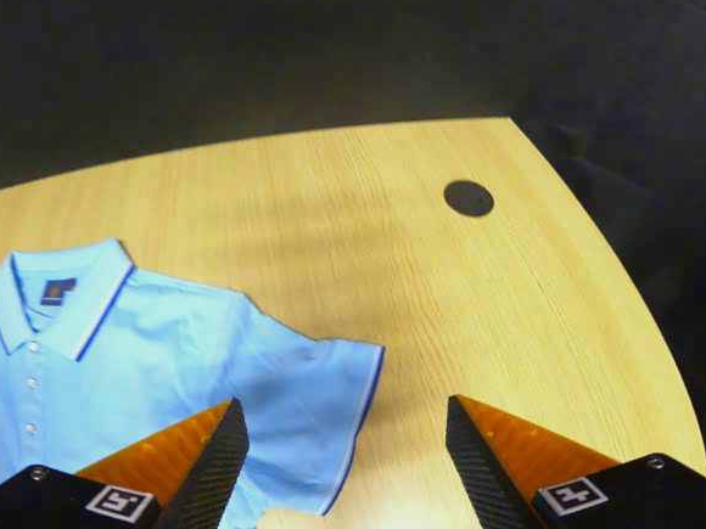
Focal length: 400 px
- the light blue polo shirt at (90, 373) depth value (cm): 24.2
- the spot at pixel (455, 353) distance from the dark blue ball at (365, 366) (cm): Dark blue ball not visible
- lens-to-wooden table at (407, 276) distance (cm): 32.3
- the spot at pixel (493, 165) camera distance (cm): 41.2
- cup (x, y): No cup in view
